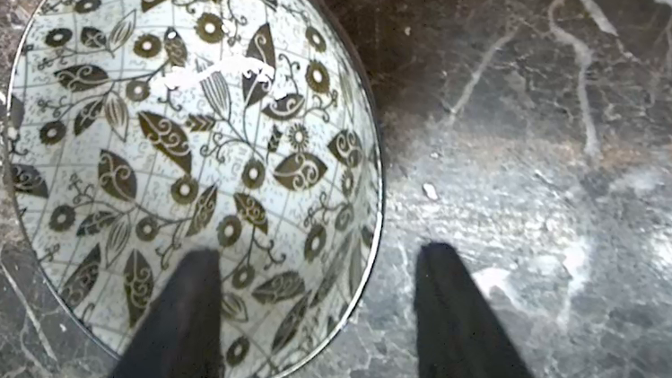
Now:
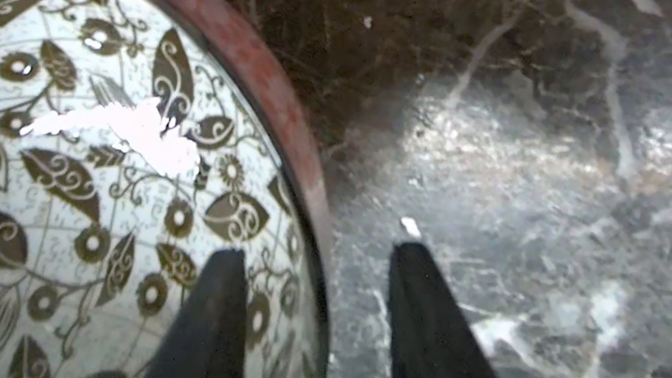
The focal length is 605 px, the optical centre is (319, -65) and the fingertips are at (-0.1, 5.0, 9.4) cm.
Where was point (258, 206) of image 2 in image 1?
[319, 161]
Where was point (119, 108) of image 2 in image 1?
[215, 85]
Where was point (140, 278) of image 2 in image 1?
[220, 219]
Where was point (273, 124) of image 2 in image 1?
[348, 89]
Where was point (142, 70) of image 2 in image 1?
[236, 56]
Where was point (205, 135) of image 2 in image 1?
[280, 109]
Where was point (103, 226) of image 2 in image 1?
[193, 177]
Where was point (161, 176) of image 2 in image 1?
[241, 140]
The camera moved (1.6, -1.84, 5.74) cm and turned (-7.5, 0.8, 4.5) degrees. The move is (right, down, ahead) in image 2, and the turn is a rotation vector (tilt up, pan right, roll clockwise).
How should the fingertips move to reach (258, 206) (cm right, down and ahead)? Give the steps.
In image 1: (319, 161)
Lens distortion: small
Corrected for the turn = (319, 161) rotated by (7.5, -0.8, -4.5) degrees = (325, 74)
Disparity in y = 74 - 206 = -132 px
Pixels from centre = 74 - (-65) = 139 px
Depth = (focal length * move down - pixels from centre * move ahead) / disparity = (605 * (-1.84) - 139 * 5.74) / (-132) = (-1113.2 - 797.86) / (-132) = -1911.06 / (-132) = 14.5 cm
Right of the camera: about -1.5 cm
Down from the camera: about 6.1 cm
From the fingertips = (right, down, depth) - fingertips = (-1.5, 6.1, 14.5) - (-0.1, 5.0, 9.4) = (-1.4, 1.1, 5.1) cm
Between the fingers? no
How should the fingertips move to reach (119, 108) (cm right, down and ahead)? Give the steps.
In image 1: (215, 85)
Lens distortion: small
Corrected for the turn = (215, 85) rotated by (7.5, -0.8, -4.5) degrees = (218, 11)
Disparity in x = 218 - 119 = 99 px
Pixels from centre = 218 - 319 = -101 px
Depth = (focal length * move right - pixels from centre * move ahead) / disparity = (605 * 1.6 - (-101) * 5.74) / 99 = (968 - (-579.74)) / 99 = 1547.74 / 99 = 15.6 cm
Right of the camera: about -5.2 cm
Down from the camera: about 4.2 cm
From the fingertips = (right, down, depth) - fingertips = (-5.2, 4.2, 15.6) - (-0.1, 5.0, 9.4) = (-5.1, -0.8, 6.2) cm
Between the fingers? no
